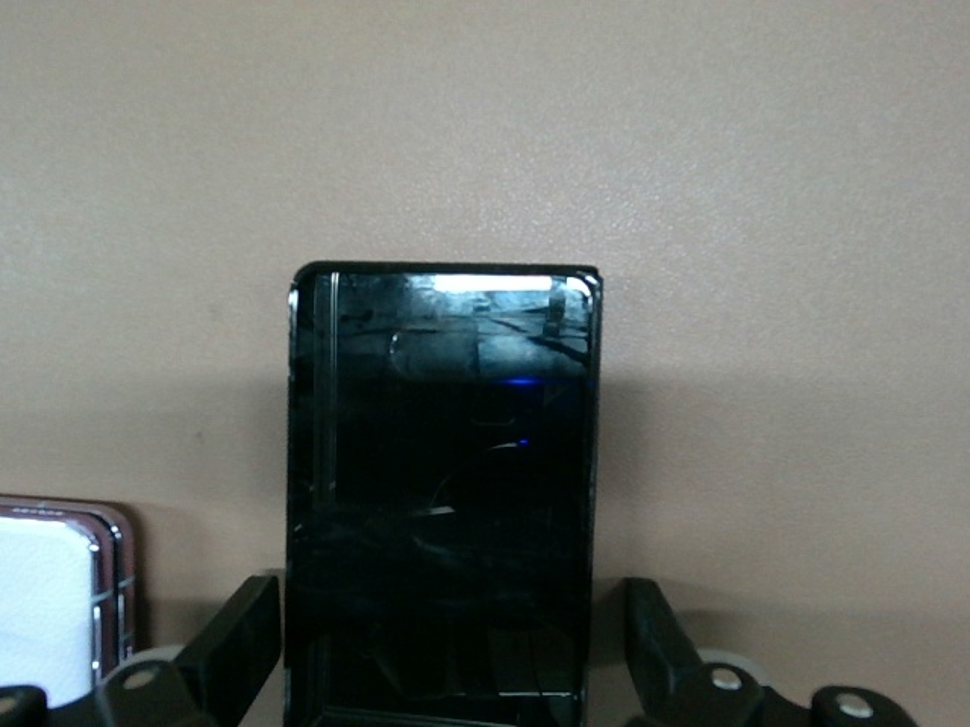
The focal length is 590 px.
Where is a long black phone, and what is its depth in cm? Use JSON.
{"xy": [444, 500], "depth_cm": 12.7}
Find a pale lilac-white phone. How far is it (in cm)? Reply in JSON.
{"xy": [53, 599], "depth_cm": 13.3}
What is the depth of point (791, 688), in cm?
14.1
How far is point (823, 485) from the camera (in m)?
0.137
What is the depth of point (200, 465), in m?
0.147
